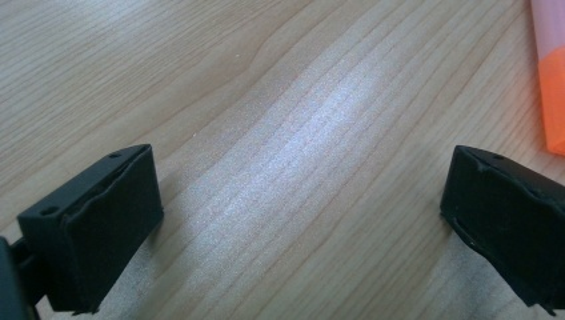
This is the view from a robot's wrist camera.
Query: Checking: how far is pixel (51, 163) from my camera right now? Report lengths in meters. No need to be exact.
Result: about 0.10 meters
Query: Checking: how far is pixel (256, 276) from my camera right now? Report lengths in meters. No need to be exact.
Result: about 0.09 meters
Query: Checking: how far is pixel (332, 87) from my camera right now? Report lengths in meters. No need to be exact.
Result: about 0.11 meters
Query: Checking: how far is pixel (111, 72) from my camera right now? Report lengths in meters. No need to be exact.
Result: about 0.12 meters
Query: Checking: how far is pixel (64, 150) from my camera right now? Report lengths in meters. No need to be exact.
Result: about 0.10 meters
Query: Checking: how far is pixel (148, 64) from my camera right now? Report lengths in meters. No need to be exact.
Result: about 0.12 meters
